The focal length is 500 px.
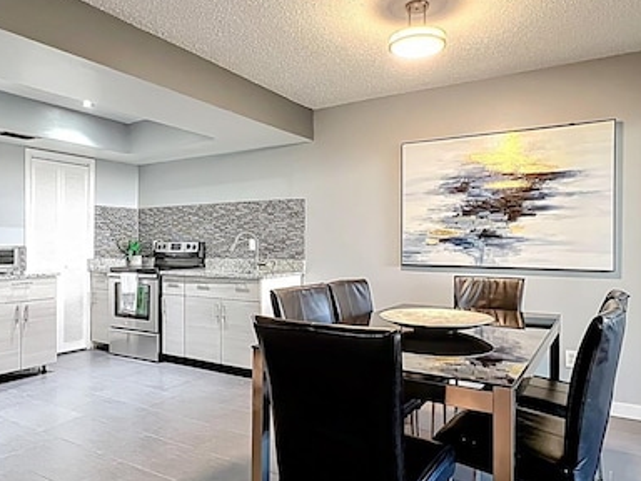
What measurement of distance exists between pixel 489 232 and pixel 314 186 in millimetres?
1675

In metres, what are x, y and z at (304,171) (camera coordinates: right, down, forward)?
(-0.15, -0.66, 4.71)

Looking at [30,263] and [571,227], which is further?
[30,263]

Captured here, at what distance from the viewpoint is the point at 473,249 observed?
3796 millimetres

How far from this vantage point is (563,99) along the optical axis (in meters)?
3.48

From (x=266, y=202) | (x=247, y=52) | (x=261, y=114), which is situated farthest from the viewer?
(x=266, y=202)

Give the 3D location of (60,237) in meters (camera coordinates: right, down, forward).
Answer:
(-2.77, -0.03, 5.34)

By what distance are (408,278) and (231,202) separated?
2.14m

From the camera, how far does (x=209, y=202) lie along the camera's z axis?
5450 mm

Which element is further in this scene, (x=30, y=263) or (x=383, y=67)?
(x=30, y=263)

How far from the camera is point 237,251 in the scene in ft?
17.1

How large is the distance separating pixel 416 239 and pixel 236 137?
6.05 feet

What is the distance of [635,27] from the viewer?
286 cm

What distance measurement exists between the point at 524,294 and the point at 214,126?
8.95 ft

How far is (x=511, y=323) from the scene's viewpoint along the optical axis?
7.98ft

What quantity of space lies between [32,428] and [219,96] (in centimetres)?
248

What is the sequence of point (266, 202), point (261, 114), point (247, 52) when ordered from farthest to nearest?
point (266, 202) > point (261, 114) > point (247, 52)

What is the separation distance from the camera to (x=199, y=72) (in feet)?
11.0

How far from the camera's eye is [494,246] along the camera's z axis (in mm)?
3707

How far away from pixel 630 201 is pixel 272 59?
257 cm

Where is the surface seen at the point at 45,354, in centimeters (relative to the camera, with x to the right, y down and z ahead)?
(-244, 102, 446)

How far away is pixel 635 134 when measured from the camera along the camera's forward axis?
3270 mm
